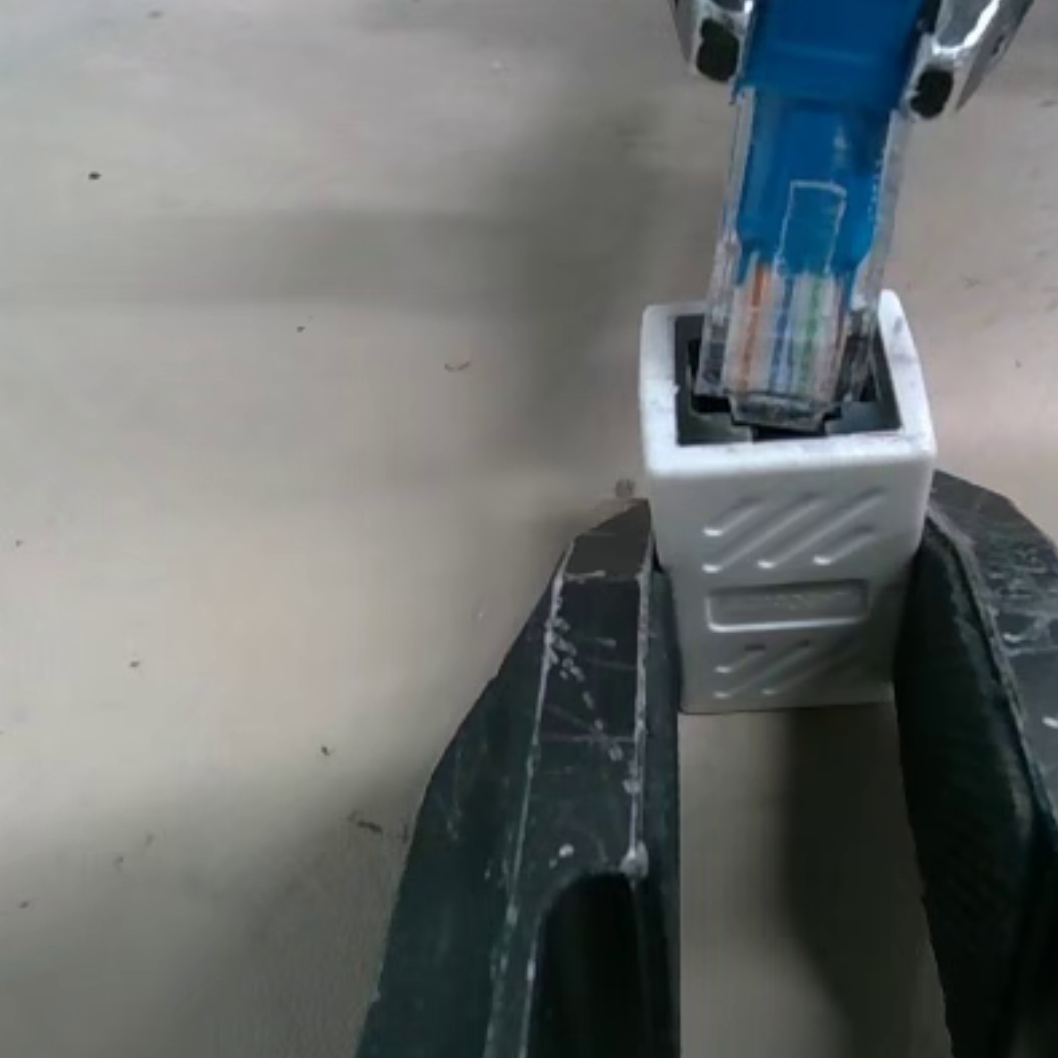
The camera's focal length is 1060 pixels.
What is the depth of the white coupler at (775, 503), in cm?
7.7
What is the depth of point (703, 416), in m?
0.08
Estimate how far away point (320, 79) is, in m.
0.16
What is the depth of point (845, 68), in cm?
6.8
